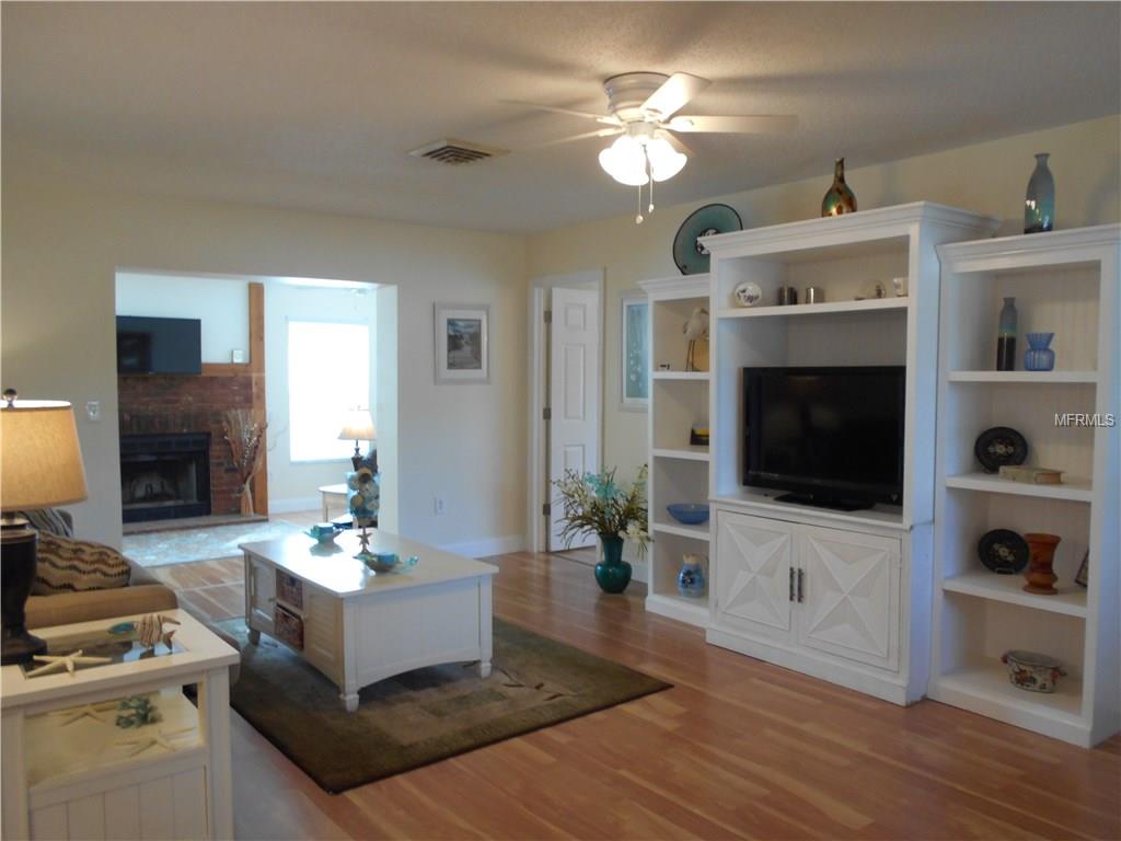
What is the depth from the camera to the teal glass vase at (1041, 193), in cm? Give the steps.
Edges: (1042, 152), (1038, 232)
Physical size across the view ≈ 32.0 cm
Size in the image = √((1042 − 1038)² + (232 − 152)²) = 80 px
Focal length ≈ 840 px
Depth = focal length × physical size / size in the image = 840 × 32.0 / 80 = 336.0 cm
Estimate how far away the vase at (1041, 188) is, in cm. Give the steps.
Edges: (1042, 152), (1038, 232)
Physical size across the view ≈ 31.9 cm
Size in the image = √((1042 − 1038)² + (232 − 152)²) = 80 px
Depth = focal length × physical size / size in the image = 840 × 31.9 / 80 = 334.9 cm
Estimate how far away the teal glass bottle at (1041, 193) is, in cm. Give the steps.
Edges: (1042, 152), (1038, 233)
Physical size across the view ≈ 32.1 cm
Size in the image = √((1042 − 1038)² + (233 − 152)²) = 81 px
Depth = focal length × physical size / size in the image = 840 × 32.1 / 81 = 332.9 cm
